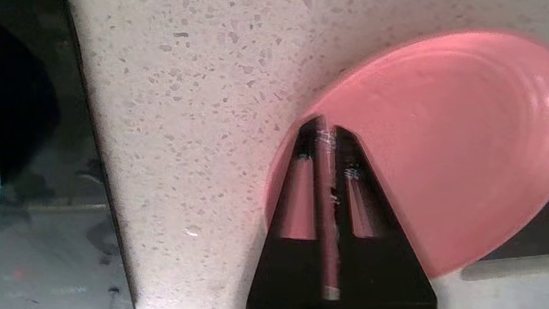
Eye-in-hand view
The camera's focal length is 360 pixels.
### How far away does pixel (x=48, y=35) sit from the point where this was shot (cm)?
roughly 16.3 cm

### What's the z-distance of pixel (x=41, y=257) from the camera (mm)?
roughly 231 mm

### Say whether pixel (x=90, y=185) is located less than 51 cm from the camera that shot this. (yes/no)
yes

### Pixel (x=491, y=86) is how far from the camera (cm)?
roughly 20.6 cm

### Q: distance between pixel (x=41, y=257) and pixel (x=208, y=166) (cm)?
roughly 12.1 cm

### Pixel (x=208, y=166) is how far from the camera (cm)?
roughly 21.8 cm

